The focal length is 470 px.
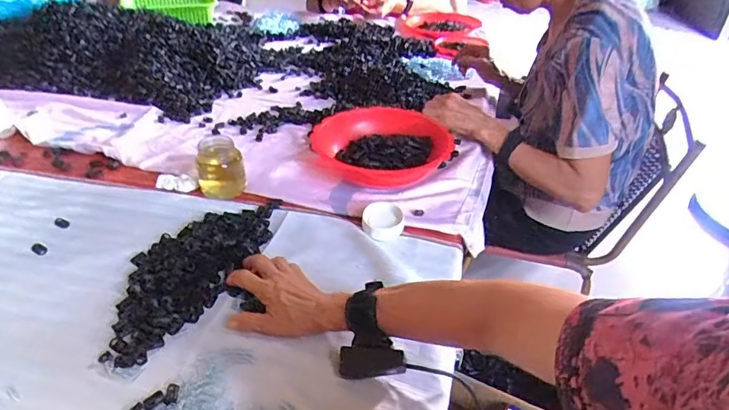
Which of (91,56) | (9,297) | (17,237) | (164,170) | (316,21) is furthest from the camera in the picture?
(316,21)

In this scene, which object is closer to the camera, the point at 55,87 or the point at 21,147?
the point at 21,147

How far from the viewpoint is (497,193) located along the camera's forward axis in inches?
38.28

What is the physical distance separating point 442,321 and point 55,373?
415 mm

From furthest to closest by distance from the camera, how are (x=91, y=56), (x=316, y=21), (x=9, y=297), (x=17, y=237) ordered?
(x=316, y=21) → (x=91, y=56) → (x=17, y=237) → (x=9, y=297)

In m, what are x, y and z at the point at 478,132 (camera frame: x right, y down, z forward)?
(0.221, -0.141, 0.905)

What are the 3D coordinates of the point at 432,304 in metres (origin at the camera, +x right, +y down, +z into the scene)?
(0.067, 0.097, 0.456)

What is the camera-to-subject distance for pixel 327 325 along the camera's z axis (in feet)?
1.694

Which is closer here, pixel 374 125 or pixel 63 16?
pixel 374 125

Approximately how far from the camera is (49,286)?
59.9 centimetres

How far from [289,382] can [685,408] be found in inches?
14.44

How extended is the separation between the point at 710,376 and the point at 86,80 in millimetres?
1221

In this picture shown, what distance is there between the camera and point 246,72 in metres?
1.124

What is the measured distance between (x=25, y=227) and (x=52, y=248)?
0.254 feet

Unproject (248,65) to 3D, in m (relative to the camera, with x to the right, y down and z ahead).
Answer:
(-0.285, -0.341, 1.146)

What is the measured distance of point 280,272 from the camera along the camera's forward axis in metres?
0.574

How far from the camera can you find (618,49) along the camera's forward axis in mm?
825

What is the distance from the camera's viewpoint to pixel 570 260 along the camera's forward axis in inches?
39.66

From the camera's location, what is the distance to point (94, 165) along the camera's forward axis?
82.2cm

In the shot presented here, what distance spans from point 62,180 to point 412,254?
1.979 feet

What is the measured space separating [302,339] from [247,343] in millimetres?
63

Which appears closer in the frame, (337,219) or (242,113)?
(337,219)

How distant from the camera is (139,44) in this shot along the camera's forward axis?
3.620 feet
